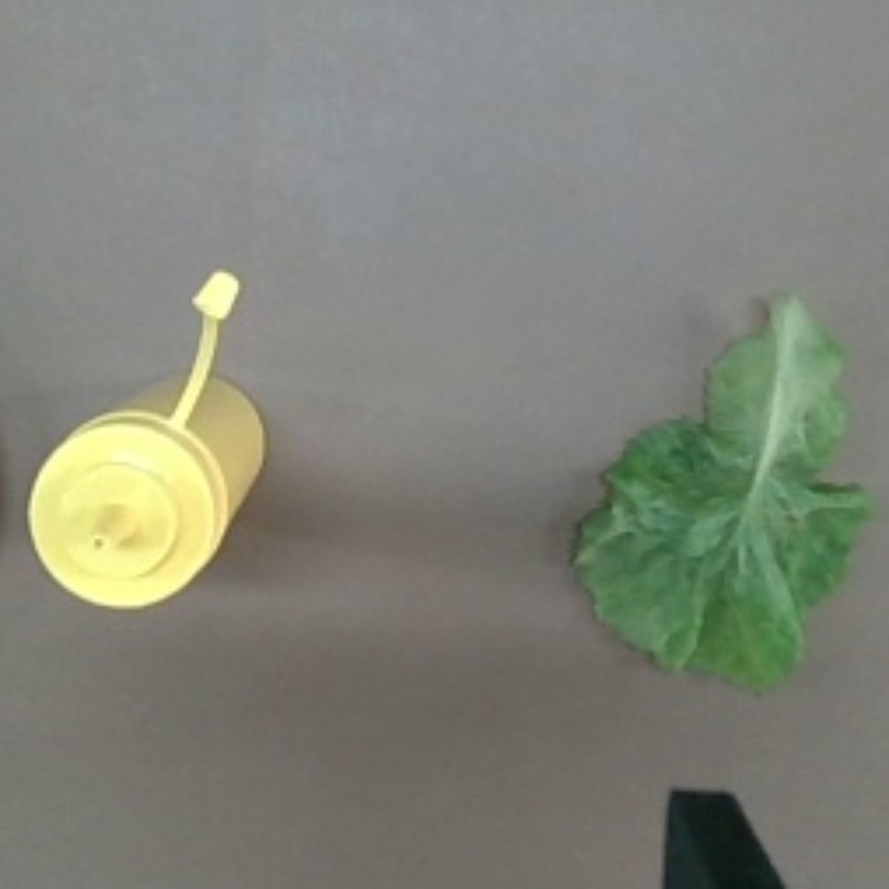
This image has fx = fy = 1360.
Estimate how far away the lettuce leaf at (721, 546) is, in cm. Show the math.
Actual size ≈ 13.5 cm
Opposite edges: (628, 640), (845, 422)
Apparent size = √((845 - 628)² + (640 - 422)²) = 308 px
Distance from the camera = focal length · actual size / apparent size = 1360 · 13.5 / 308 = 59.6 cm
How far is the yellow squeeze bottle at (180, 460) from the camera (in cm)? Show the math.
Actual size ≈ 5.2 cm
Opposite edges: (119, 406), (234, 509)
Apparent size = √((234 - 119)² + (509 - 406)²) = 154 px
Distance from the camera = focal length · actual size / apparent size = 1360 · 5.2 / 154 = 45.9 cm
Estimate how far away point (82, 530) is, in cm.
43.2
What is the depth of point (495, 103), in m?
0.59
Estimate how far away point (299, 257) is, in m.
0.60
